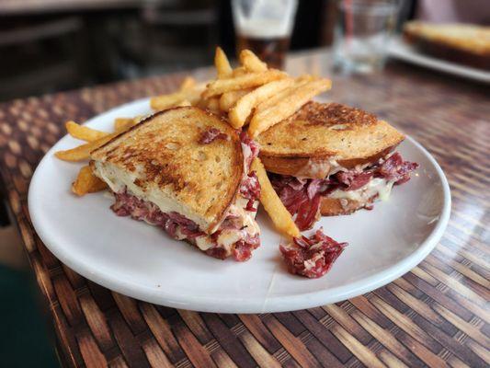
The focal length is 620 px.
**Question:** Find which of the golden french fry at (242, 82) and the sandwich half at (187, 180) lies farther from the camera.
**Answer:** The farther one is the golden french fry.

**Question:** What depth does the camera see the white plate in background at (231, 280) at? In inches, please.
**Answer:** The depth is 14.6 in.

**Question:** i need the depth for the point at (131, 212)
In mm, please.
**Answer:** Around 425 mm.

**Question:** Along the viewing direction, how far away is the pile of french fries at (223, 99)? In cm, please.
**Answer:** Roughly 46.8 cm.

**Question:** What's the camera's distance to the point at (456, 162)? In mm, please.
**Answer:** Close to 549 mm.

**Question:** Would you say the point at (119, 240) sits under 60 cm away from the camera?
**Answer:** Yep.

